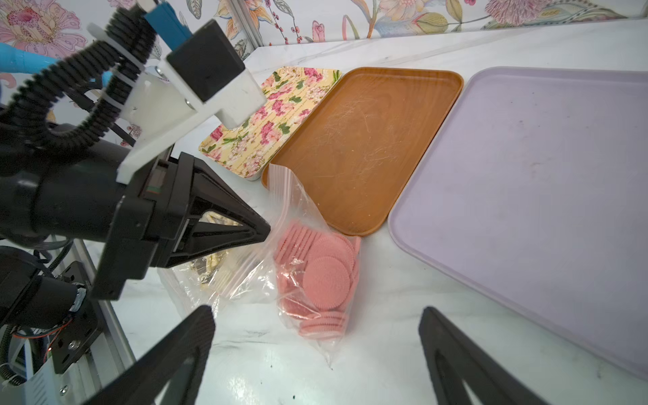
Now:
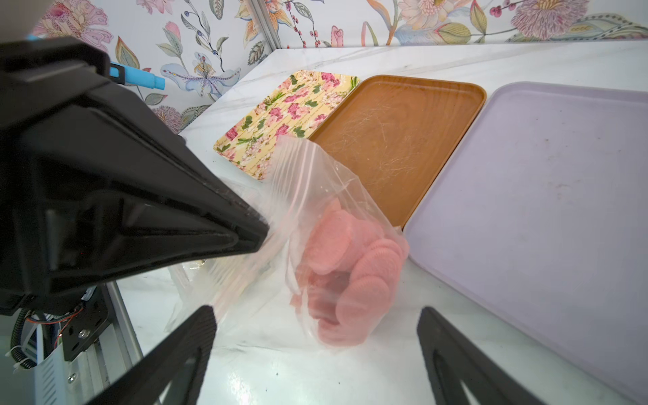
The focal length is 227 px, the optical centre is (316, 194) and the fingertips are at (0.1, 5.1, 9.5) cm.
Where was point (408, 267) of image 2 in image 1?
[394, 252]
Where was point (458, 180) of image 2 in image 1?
[439, 165]
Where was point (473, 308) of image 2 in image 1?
[456, 286]
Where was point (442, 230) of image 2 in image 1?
[426, 214]
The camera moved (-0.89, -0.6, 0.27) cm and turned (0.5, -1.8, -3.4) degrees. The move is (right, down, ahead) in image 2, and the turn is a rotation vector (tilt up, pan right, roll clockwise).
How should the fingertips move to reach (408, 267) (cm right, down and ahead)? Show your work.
Same point in image 1: (394, 252)
Lens distortion: small, but non-square pixels can throw off triangulation
Estimated depth ≈ 24.6 cm
Right of the camera ≈ 10.0 cm
Down from the camera ≈ 7.5 cm
From the fingertips = (right, down, depth) - fingertips = (10.0, 7.5, 24.6) - (0.1, 5.1, 9.5) = (9.9, 2.4, 15.1) cm
If I closed now, would that point be between the fingertips? no
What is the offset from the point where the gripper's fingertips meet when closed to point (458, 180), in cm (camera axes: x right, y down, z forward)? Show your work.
Same point in image 1: (439, 165)
Lens distortion: small
With the camera's turn undone = (439, 165) rotated by (-0.5, 1.8, 3.4) degrees = (450, 174)
Disparity in x = 450 - 458 = -8 px, too small to triangulate
Estimated depth ≈ 28.2 cm
Right of the camera ≈ 17.7 cm
Down from the camera ≈ -1.6 cm
From the fingertips = (right, down, depth) - fingertips = (17.7, -1.6, 28.2) - (0.1, 5.1, 9.5) = (17.6, -6.7, 18.7) cm
If I closed now, would that point be between the fingertips? no
